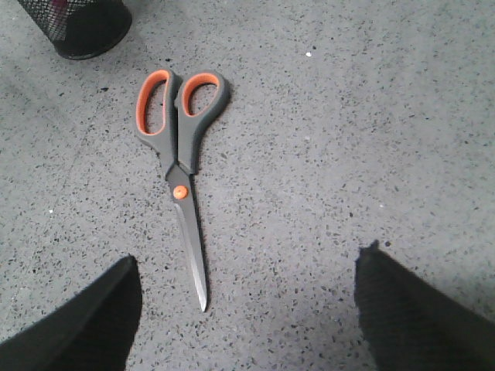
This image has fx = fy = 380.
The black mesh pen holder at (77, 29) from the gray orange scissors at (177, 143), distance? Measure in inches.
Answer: 6.7
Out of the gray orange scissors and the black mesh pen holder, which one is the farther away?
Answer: black mesh pen holder
